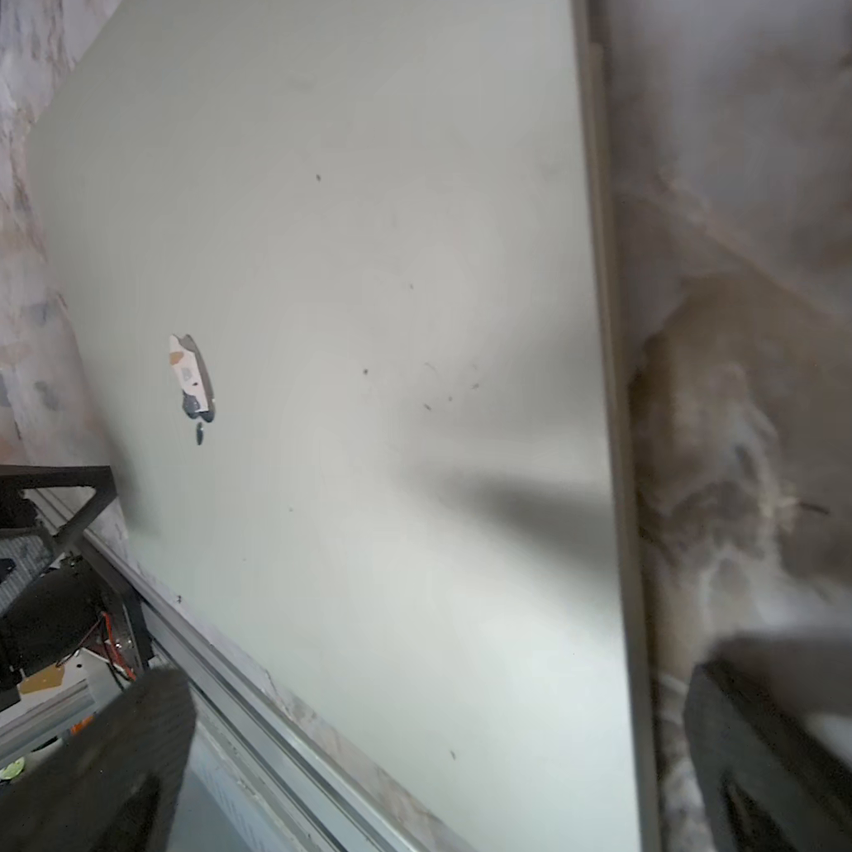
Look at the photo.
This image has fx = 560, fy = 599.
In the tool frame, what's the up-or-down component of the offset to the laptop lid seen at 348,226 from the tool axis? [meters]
0.061 m up.
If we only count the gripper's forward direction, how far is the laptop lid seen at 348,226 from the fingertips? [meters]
0.061 m.
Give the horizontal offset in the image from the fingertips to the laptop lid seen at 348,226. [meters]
0.022 m to the left.
